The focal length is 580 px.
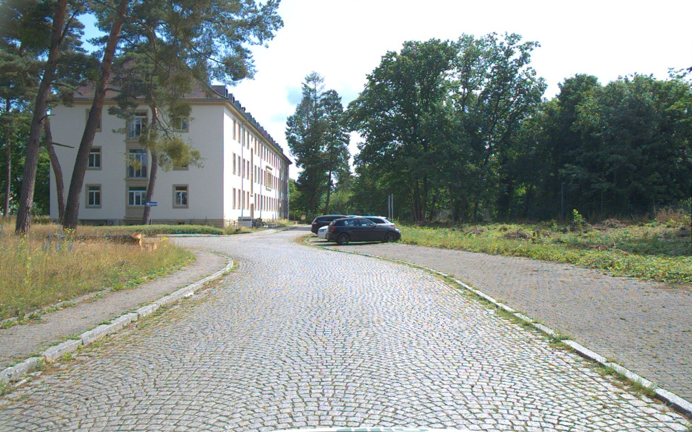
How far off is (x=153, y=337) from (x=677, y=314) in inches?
313

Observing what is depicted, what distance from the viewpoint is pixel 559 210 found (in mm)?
73420

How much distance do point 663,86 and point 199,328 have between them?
221 feet

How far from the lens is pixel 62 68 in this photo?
19.6 metres

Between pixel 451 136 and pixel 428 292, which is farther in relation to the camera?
pixel 451 136

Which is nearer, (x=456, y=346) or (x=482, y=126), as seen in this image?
(x=456, y=346)

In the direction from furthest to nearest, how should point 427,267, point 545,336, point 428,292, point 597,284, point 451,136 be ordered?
point 451,136
point 427,267
point 597,284
point 428,292
point 545,336

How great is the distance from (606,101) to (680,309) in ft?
201

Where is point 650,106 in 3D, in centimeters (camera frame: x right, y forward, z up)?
(3179, 6189, 1078)

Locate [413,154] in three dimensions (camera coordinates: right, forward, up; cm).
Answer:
(819, 7706, 727)

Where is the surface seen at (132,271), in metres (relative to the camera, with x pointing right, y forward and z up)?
(-5.11, 13.53, -1.32)

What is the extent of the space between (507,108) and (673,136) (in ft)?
69.2

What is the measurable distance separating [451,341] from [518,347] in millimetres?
808

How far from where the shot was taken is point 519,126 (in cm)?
7542

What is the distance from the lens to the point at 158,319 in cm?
899

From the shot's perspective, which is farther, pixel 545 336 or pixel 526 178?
pixel 526 178

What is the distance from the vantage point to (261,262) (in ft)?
65.5

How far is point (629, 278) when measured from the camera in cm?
1431

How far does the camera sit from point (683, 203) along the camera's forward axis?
193ft

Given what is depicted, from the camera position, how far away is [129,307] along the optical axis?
9736 mm

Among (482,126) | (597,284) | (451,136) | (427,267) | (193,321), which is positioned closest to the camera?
(193,321)

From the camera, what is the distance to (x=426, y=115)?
79304 mm

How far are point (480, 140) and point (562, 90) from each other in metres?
15.3
